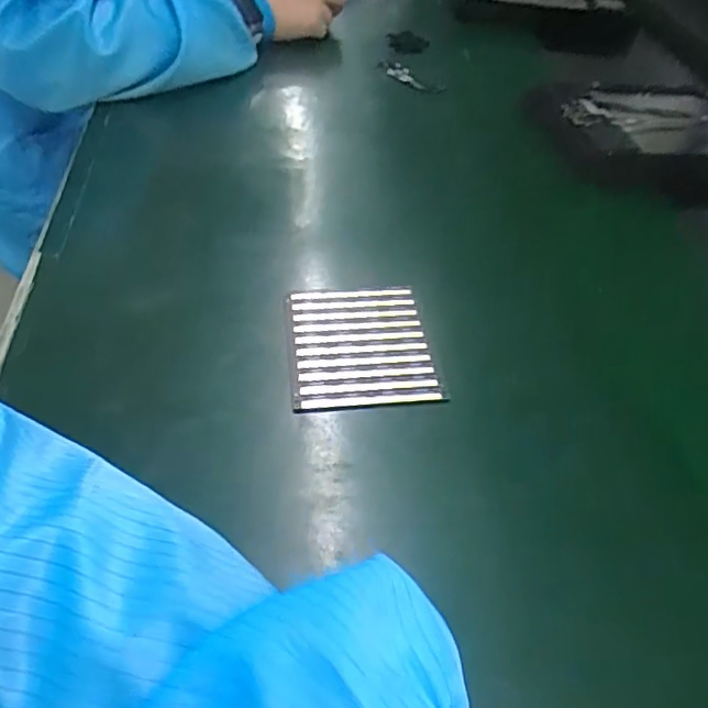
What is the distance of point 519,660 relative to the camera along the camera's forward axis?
27.9 centimetres

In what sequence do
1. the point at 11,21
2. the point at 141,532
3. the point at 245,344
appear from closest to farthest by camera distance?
1. the point at 141,532
2. the point at 245,344
3. the point at 11,21

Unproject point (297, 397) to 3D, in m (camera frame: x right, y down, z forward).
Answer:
(-0.032, 0.024, 0.355)

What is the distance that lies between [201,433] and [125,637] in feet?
0.546

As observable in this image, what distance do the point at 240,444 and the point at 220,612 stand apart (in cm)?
15.7

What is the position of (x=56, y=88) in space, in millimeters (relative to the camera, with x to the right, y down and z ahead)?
(-284, -254, 607)

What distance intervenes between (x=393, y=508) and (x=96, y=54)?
49.7 cm

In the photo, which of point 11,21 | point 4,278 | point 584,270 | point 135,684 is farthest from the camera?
point 4,278

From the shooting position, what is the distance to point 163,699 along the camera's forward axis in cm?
17.8

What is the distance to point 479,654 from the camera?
281mm

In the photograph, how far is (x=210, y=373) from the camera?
15.15 inches

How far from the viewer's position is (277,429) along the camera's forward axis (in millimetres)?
345

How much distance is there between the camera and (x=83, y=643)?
191 mm

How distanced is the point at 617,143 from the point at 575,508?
37.2 cm

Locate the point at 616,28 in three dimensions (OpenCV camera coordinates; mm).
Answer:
(373, -463, 901)

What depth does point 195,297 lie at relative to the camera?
43.0 cm

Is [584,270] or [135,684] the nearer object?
[135,684]

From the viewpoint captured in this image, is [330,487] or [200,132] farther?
[200,132]

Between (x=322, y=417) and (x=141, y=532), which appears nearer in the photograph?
(x=141, y=532)

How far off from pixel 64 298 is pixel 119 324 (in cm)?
4.2

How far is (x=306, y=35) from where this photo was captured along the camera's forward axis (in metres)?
0.710

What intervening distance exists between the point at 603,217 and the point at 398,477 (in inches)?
15.83

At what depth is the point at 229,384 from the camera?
0.373 m
